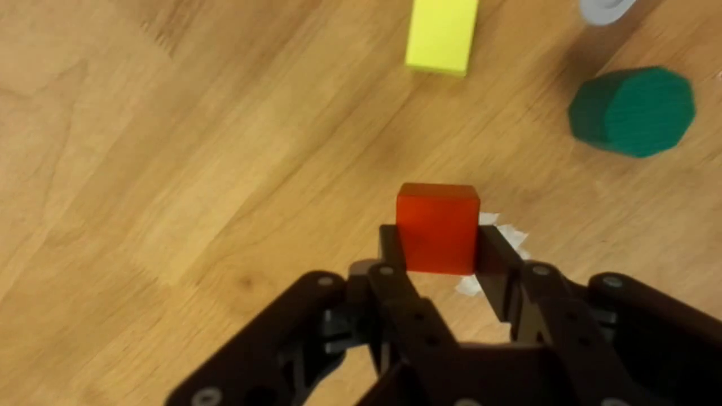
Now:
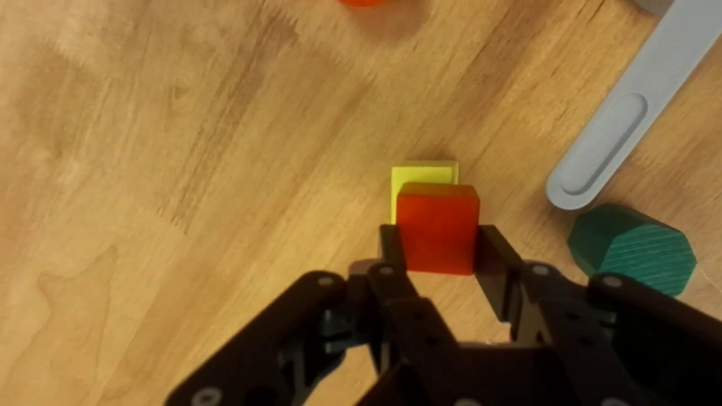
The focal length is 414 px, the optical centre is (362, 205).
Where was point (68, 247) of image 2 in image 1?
[30, 57]
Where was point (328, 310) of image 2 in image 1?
on the gripper
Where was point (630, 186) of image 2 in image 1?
[635, 57]
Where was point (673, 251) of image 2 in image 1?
[675, 101]
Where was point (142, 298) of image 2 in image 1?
[112, 127]
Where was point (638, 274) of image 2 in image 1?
[640, 122]
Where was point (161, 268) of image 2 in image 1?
[137, 94]
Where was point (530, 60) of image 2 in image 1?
out of view
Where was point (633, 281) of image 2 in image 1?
on the gripper
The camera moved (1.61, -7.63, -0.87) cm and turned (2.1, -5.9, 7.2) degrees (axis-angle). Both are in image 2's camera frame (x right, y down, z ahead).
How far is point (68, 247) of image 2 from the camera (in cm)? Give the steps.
Match in image 1: (30, 57)
Lens distortion: small
With the camera's turn undone = (30, 57) rotated by (-2.1, 5.9, -7.2) degrees = (84, 120)
Parallax in y = 120 - 247 = -127 px
Pixels from centre = 120 - 205 = -85 px
Depth = (focal length * move down - pixels from centre * move ahead) / parallax = (414 * (-7.63) - (-85) * (-0.87)) / (-127) = (-3158.82 - 73.95) / (-127) = -3232.77 / (-127) = 25.5 cm
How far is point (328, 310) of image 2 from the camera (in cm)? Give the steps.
Match in image 1: it moves with the camera, so can't triangulate
Depth ~ 11.0 cm
